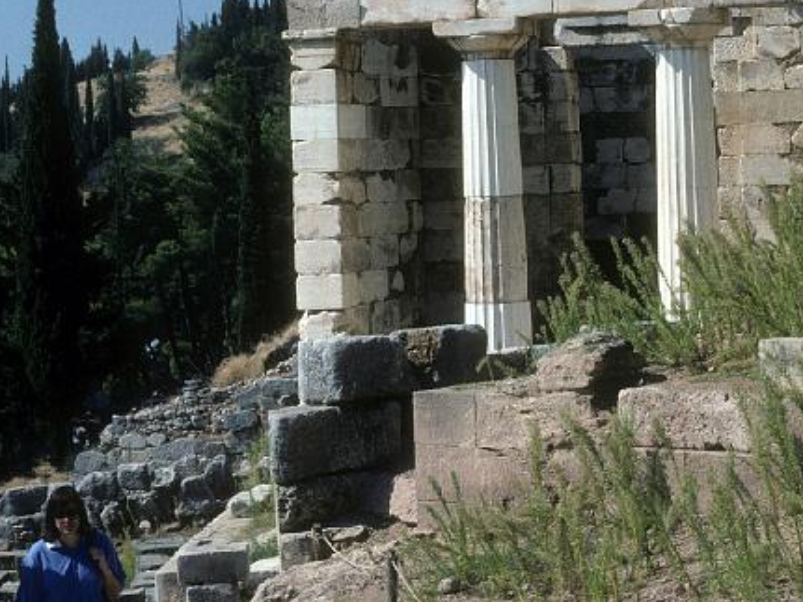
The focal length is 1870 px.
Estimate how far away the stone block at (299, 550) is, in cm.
1050.0
